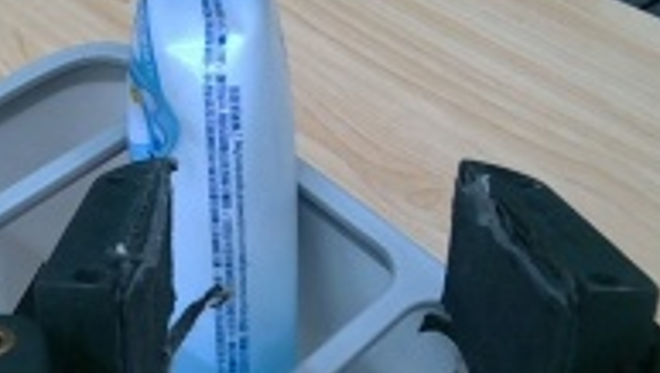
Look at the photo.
**Question:** In this picture, how far from the camera is the point at (333, 289)? Round it. Say it as you would aloud.
**Answer:** Seventeen centimetres.

**Question:** please estimate depth for the point at (1, 289)
Round it. Say it as you would aloud.
**Answer:** Sixteen centimetres.

**Question:** Where in the image can you see a toothpaste tube? Not visible? Then just say NOT_FOUND.
**Answer:** (213, 128)

